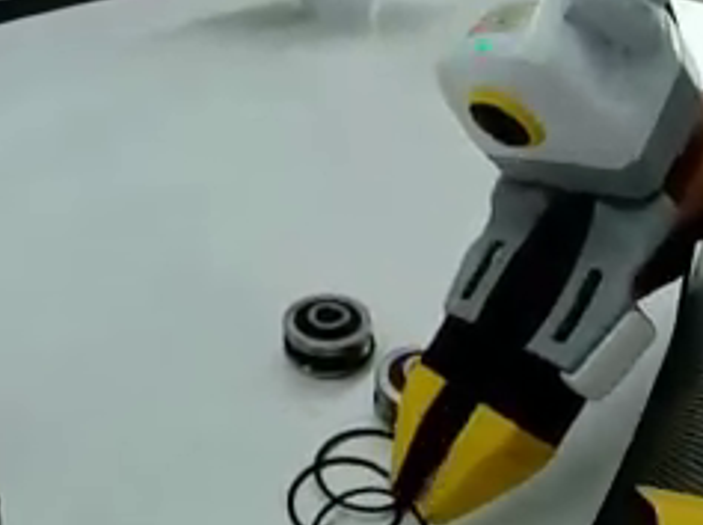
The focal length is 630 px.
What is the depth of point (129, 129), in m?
0.550
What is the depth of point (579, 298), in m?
0.194
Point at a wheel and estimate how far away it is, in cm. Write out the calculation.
Location: (330, 333)
Edge pixels: (283, 335), (372, 335)
Span in pixels = 372 - 283 = 89 px
Physical span ≈ 4.1 cm
Distance = focal length * physical span / span in pixels = 630 * 4.1 / 89 = 29.0 cm
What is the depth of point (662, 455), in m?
0.247
